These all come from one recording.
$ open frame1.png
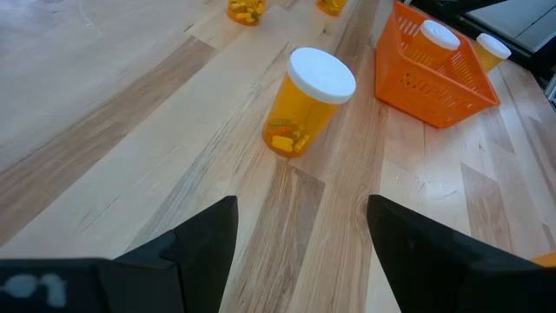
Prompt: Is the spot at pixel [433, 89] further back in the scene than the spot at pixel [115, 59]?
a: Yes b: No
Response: a

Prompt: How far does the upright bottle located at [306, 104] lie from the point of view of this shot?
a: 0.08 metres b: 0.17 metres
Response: b

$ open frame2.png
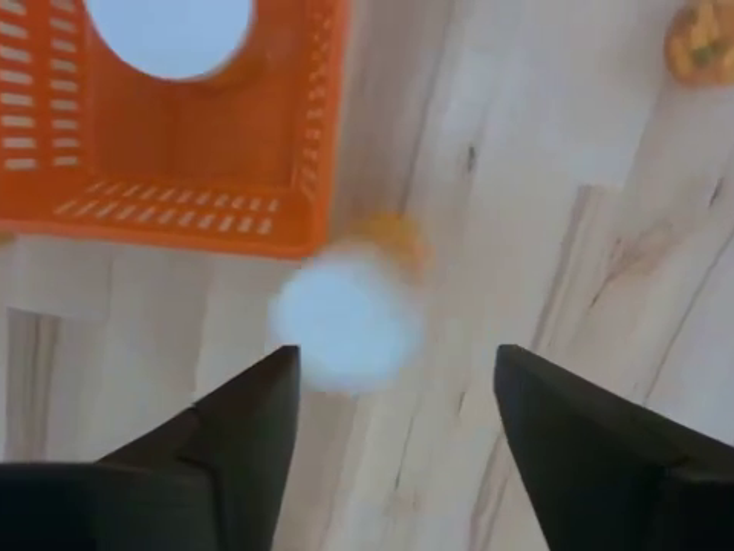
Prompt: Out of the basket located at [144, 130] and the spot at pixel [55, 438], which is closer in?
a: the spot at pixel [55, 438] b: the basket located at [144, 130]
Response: b

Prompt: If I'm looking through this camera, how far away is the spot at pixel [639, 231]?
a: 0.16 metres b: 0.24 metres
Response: b

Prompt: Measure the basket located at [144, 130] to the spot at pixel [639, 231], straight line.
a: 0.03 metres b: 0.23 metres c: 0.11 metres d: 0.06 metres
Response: b

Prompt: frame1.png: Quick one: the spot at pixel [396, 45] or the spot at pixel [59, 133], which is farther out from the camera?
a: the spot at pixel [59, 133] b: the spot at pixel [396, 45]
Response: b

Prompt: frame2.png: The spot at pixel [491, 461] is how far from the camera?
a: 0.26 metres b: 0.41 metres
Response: a

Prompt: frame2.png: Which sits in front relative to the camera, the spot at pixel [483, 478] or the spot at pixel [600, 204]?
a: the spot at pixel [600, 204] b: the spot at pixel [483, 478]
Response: a

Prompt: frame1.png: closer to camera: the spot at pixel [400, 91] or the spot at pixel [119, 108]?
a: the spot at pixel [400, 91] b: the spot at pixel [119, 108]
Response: b

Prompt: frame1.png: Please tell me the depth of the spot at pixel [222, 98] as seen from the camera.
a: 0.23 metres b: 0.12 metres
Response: a

